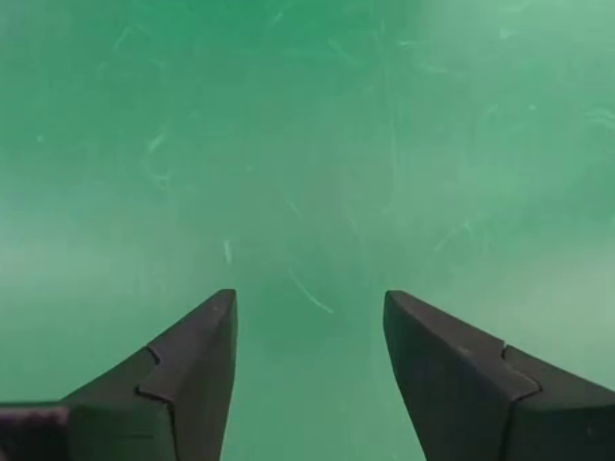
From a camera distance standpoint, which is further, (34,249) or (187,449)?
(34,249)

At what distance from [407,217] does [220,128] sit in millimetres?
121

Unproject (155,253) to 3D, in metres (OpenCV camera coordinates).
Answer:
(-0.090, 0.013, 0.252)

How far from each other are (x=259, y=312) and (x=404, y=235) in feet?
0.310

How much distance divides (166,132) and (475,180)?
0.183 metres

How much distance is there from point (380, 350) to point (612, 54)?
218 millimetres

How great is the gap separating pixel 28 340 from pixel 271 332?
0.145 m

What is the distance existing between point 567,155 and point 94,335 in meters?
0.294

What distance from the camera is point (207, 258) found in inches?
9.93

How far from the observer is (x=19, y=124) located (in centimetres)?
25.6

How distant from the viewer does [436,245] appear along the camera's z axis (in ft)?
0.833

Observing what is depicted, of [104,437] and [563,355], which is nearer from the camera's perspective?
[104,437]

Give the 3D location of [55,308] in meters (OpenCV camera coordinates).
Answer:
(-0.150, 0.046, 0.249)

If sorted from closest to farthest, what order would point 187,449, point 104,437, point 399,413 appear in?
point 104,437 < point 187,449 < point 399,413

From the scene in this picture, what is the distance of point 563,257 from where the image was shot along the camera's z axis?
25.4 centimetres

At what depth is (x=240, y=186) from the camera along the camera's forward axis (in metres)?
0.255

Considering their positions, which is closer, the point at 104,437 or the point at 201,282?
the point at 104,437

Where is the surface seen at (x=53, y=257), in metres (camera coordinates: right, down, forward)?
(-0.152, 0.016, 0.251)

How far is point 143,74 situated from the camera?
25.9 centimetres

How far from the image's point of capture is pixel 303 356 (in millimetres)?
249

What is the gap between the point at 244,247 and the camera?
253 millimetres

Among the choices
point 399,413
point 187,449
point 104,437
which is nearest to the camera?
point 104,437

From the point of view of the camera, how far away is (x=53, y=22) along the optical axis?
0.260 meters
